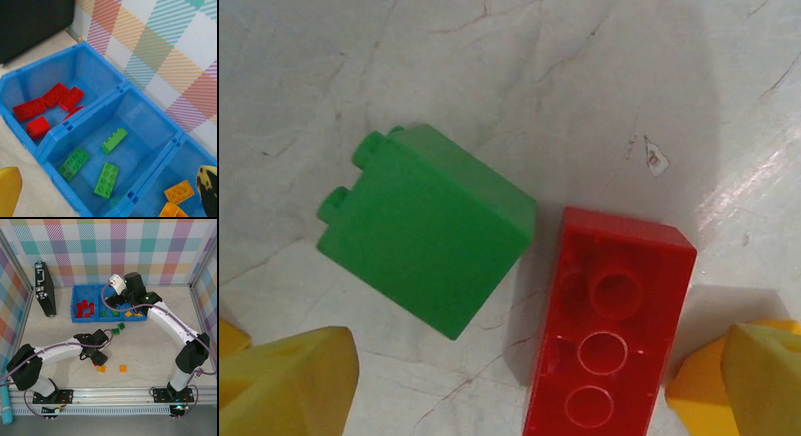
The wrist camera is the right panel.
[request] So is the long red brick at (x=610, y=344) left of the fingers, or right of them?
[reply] right
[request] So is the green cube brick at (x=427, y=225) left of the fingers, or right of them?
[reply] left
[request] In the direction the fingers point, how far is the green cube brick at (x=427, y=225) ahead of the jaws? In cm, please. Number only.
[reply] 1.6
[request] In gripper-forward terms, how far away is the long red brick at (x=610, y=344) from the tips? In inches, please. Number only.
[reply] 0.6
